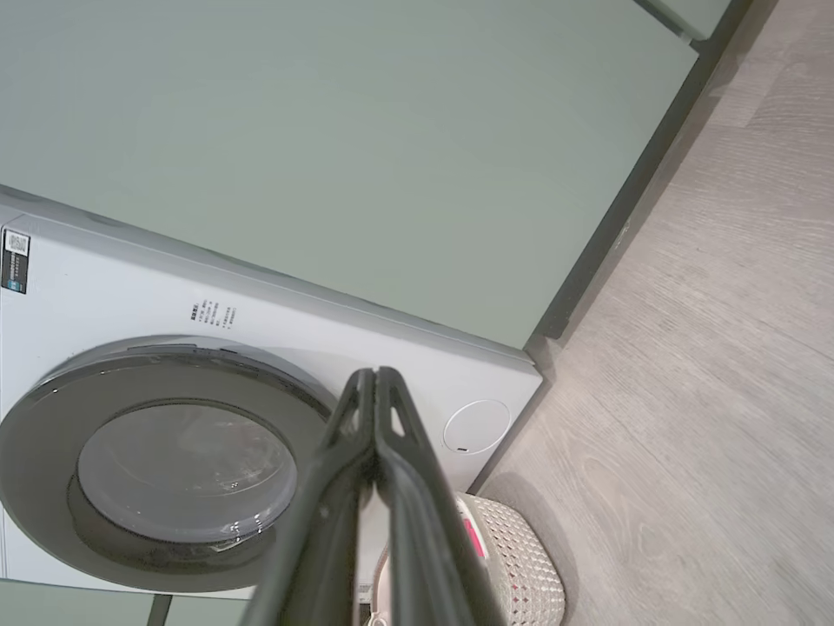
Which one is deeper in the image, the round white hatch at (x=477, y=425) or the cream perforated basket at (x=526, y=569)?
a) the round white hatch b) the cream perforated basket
a) the round white hatch

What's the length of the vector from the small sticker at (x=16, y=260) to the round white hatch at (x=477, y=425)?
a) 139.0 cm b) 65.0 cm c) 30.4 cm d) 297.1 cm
b) 65.0 cm

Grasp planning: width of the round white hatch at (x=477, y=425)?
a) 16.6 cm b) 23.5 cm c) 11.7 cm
c) 11.7 cm

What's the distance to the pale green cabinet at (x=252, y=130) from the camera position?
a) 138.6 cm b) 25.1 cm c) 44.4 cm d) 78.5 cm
c) 44.4 cm

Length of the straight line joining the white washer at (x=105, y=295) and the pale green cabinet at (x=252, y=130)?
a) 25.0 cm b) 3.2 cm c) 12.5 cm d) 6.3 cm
a) 25.0 cm

